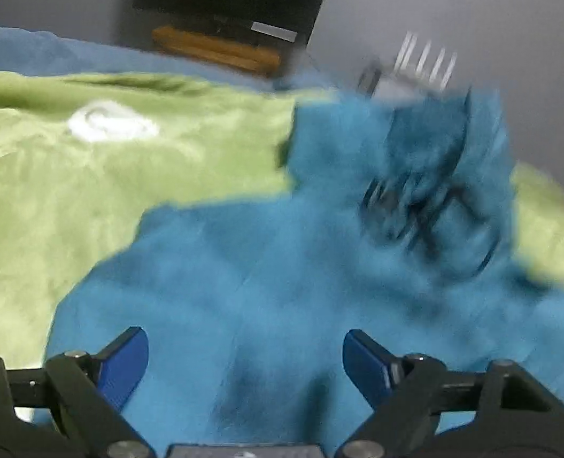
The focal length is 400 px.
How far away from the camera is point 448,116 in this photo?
19.01 inches

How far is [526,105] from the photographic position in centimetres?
179.9

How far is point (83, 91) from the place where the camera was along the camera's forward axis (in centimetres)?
42.3

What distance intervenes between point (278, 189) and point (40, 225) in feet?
0.790

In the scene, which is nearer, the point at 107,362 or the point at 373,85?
the point at 107,362

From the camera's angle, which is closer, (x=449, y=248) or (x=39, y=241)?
(x=39, y=241)

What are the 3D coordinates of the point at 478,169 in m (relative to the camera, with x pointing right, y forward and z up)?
(0.233, 0.430, 0.071)

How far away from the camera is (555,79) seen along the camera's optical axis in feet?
5.612

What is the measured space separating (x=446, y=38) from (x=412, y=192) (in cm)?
163.2

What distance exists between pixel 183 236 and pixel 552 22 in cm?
227.2

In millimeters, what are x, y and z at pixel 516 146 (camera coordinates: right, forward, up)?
(1308, 1924, 460)

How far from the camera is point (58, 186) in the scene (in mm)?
304

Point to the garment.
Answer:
[287,290]

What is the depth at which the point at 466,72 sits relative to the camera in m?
1.728

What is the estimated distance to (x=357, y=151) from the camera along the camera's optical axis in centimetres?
42.8

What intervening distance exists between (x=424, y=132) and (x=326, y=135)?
156 mm

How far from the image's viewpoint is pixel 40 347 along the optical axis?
0.661ft

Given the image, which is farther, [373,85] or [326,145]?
[373,85]
